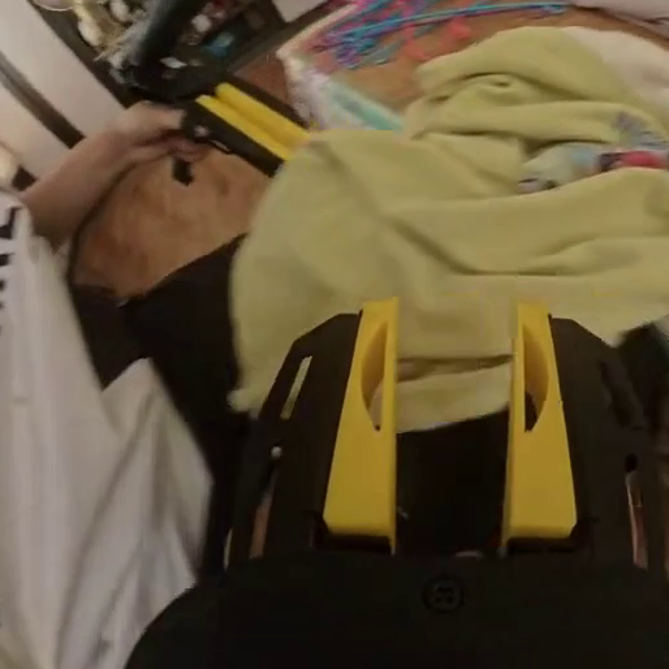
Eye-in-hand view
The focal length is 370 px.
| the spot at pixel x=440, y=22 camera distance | 54.3 centimeters |
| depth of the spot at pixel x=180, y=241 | 193.0 centimeters |
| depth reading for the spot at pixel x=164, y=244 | 201.6 centimeters |
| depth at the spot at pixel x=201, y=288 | 35.6 centimeters |
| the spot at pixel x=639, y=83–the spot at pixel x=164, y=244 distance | 221.0 centimeters |
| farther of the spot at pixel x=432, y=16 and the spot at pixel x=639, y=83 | The spot at pixel x=432, y=16 |
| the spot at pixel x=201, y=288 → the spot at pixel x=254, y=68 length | 315.9 centimeters |
